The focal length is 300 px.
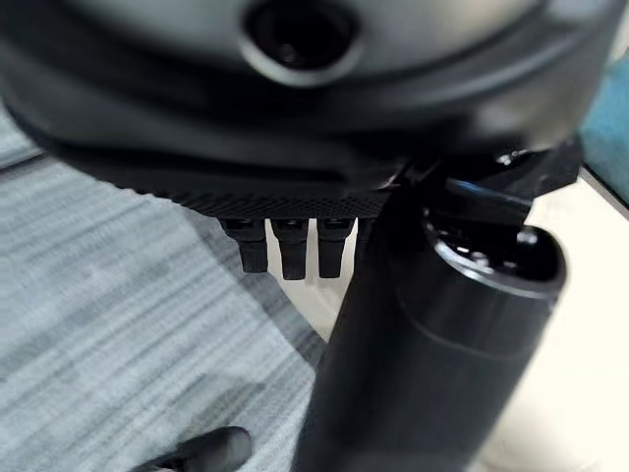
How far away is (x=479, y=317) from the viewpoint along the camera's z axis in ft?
0.201

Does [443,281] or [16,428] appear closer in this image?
[443,281]

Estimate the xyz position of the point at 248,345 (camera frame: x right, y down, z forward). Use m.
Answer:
(-0.160, 0.196, 0.592)

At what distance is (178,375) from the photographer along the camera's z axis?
541 mm

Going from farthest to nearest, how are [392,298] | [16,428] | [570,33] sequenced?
[16,428] > [392,298] > [570,33]

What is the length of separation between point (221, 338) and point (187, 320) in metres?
0.075

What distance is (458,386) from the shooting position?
70mm

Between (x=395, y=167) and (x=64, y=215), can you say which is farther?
(x=64, y=215)

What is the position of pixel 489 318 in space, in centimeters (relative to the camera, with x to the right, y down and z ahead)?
(3.3, 1.4, 6.1)

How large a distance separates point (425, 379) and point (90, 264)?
2.229 feet

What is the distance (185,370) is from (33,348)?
242 mm

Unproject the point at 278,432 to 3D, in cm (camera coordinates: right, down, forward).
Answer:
(-9.4, 34.5, 55.7)

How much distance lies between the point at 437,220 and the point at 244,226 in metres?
0.082

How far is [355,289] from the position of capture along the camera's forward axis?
0.270 feet

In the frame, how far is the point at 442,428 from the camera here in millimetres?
74

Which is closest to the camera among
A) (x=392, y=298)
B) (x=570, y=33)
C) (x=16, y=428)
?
(x=570, y=33)

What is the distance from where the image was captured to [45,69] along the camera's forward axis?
0.156ft

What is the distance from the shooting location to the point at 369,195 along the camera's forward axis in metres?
0.078

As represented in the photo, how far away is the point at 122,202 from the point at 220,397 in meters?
0.440

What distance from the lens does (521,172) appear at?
0.204 ft

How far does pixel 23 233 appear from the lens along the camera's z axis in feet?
1.786

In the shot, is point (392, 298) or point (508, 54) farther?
point (392, 298)

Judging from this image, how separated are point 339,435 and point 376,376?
2.3cm
